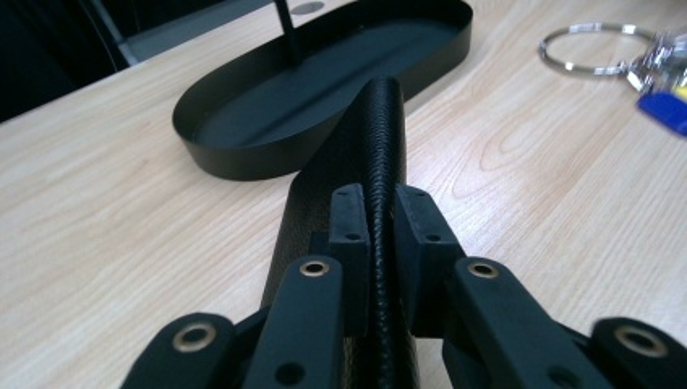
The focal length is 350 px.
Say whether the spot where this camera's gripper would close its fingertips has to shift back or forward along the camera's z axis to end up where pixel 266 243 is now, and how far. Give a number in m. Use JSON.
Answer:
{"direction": "forward", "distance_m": 0.099}

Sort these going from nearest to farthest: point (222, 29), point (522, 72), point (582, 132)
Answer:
point (582, 132)
point (522, 72)
point (222, 29)

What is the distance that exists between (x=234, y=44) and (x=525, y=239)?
1.404 ft

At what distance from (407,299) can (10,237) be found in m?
0.314

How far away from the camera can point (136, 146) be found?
31.6 cm

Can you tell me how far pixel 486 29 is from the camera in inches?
14.03

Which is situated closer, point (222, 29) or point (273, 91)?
point (273, 91)

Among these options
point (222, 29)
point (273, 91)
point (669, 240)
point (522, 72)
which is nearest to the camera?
point (669, 240)

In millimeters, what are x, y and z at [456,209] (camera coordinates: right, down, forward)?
(65, 9, 205)

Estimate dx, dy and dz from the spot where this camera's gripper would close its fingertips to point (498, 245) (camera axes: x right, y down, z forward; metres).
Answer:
(0.071, 0.019, 0.071)

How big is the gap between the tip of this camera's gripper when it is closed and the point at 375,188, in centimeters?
2.0

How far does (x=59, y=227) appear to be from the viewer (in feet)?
0.840

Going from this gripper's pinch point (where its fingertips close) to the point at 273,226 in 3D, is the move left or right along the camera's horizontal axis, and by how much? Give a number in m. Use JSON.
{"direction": "left", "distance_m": 0.054}

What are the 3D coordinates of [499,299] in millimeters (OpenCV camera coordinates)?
(28, 19, 62)

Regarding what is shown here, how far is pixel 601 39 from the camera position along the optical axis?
12.02 inches

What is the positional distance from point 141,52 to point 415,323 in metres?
1.696

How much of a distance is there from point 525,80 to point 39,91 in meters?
1.543

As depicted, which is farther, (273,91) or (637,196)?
(273,91)

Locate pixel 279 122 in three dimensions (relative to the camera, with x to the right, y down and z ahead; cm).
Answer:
(-5.6, -6.3, 30.4)

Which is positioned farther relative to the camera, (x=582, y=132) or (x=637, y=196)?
(x=582, y=132)

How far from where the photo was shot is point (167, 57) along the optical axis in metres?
0.471

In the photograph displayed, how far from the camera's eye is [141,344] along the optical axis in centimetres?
17.9

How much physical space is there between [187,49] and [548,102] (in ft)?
1.462

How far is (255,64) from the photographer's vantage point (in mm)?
349

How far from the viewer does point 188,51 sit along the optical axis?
1.553 feet

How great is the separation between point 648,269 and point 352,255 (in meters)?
0.164

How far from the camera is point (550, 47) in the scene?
1.023ft
